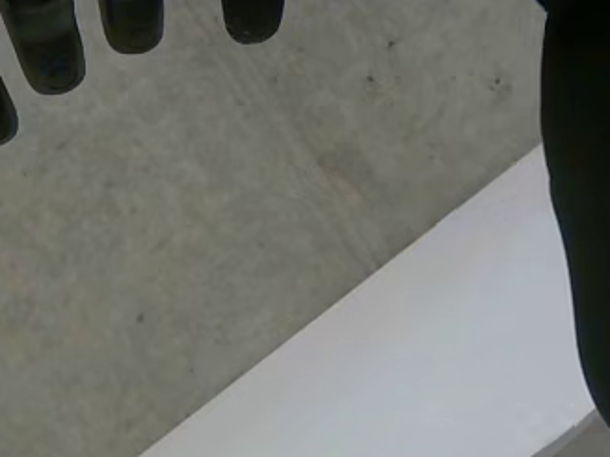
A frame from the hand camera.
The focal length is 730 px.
Operator: Tell which is farther away: the spot at pixel (382, 249) or the spot at pixel (356, 439).
Robot: the spot at pixel (382, 249)
Operator: what is distance between the spot at pixel (434, 151) and the spot at pixel (382, 249)
Roughly is fine.
Robot: approximately 110 millimeters
Operator: Along the viewing direction, how far away is the spot at pixel (434, 151)? Roughly is fine.
Robot: approximately 736 millimeters
Operator: Depth reading at the spot at pixel (363, 101)? Roughly is fine.
Robot: approximately 715 millimeters
Operator: If I'm looking through this camera, how far away is the spot at pixel (90, 333)? Roughly is fine.
Robot: approximately 638 millimeters
Operator: In this picture, how far from the camera is the spot at pixel (514, 116)? Roughly is fine.
Robot: approximately 761 millimeters
Operator: Give me the depth of the spot at pixel (400, 435). Roughly is fine.
Robot: approximately 410 millimeters
Operator: Calculate the distance from the spot at pixel (90, 333) to the spot at pixel (356, 439). Roughly is fine.
Robot: approximately 303 millimeters
